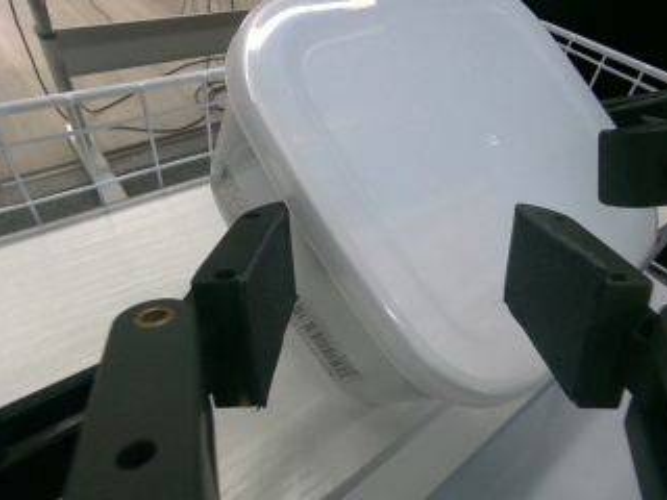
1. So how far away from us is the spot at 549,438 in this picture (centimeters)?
35.1
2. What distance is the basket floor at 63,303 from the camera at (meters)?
0.169
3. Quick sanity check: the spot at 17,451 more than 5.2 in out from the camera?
no
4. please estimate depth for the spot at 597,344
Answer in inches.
3.0
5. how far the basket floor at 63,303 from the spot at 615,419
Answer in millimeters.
411
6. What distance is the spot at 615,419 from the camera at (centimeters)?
36.6
